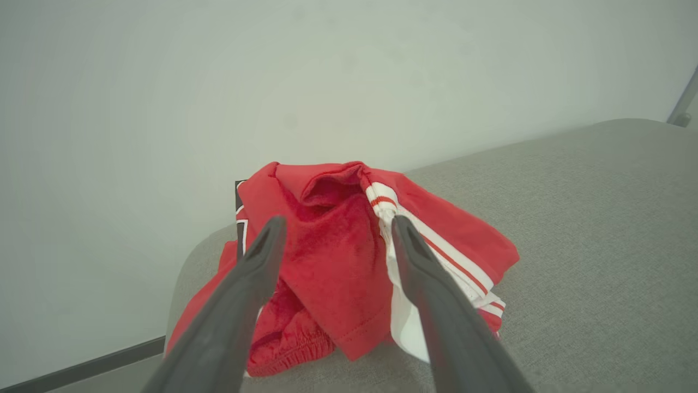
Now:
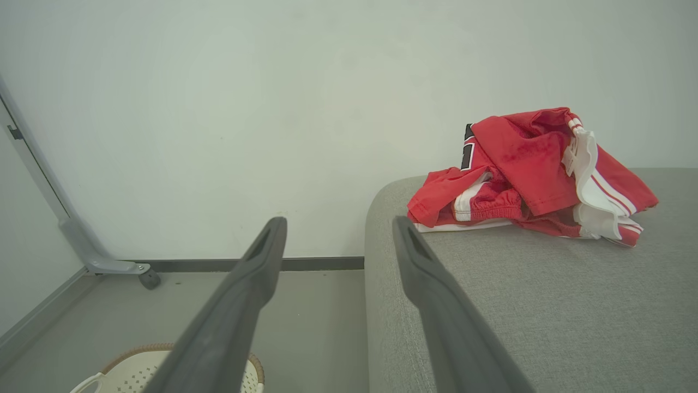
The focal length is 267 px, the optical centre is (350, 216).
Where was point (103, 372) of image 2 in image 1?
out of view
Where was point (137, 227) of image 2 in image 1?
out of view
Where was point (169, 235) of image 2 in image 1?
out of view
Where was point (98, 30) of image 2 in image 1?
out of view
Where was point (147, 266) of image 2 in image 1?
out of view
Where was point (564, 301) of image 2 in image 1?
out of view
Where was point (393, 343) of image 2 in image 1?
out of view
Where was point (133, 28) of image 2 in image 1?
out of view
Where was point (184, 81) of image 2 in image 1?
out of view
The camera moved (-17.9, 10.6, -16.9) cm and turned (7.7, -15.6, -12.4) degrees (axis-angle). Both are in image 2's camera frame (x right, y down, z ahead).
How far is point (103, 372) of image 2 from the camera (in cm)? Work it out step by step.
Same point in image 1: out of view, so can't triangulate
Depth ≈ 43.8 cm
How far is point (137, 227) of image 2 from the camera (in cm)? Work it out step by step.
Same point in image 1: out of view, so can't triangulate
Depth ≈ 78.0 cm
